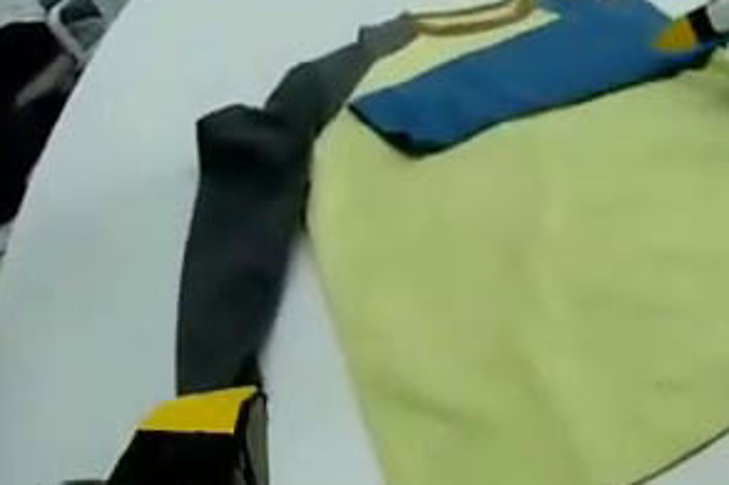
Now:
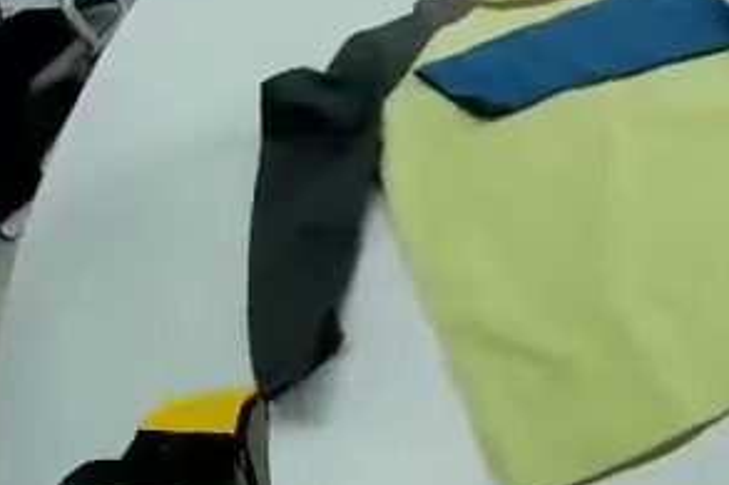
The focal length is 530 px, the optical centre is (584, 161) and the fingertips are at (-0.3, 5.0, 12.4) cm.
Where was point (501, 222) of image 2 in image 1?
[432, 263]
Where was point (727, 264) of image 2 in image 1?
[673, 305]
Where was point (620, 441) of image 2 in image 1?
out of view
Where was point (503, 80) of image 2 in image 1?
[437, 114]
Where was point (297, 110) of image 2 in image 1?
[232, 149]
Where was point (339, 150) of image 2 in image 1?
[271, 190]
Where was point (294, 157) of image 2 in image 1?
[227, 198]
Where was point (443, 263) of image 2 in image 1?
[364, 311]
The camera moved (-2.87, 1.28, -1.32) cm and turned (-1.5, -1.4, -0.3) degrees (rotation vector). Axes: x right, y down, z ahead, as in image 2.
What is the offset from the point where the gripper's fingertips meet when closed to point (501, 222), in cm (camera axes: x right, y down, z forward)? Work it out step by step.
Same point in image 1: (432, 263)
Lens distortion: too large to triangulate
Depth ≈ 26.5 cm
Right of the camera = (x − centre x) × depth ÷ focal length = (501 − 584) × 26.5 ÷ 530 = -4.2 cm
Down from the camera = (y − centre y) × depth ÷ focal length = (222 − 161) × 26.5 ÷ 530 = 3.0 cm
Offset = (right, down, depth) − fingertips = (-4.2, 3.0, 26.5) − (-0.3, 5.0, 12.4) = (-3.9, -2.0, 14.1) cm
Between the fingers? no
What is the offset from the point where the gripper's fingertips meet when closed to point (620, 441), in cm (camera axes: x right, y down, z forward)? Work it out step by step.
Same point in image 1: out of view, so can't triangulate
Depth ≈ 18.0 cm
Right of the camera ≈ 1.4 cm
Down from the camera ≈ 10.6 cm
Offset = (right, down, depth) − fingertips = (1.4, 10.6, 18.0) − (-0.3, 5.0, 12.4) = (1.7, 5.6, 5.6) cm
Between the fingers? no
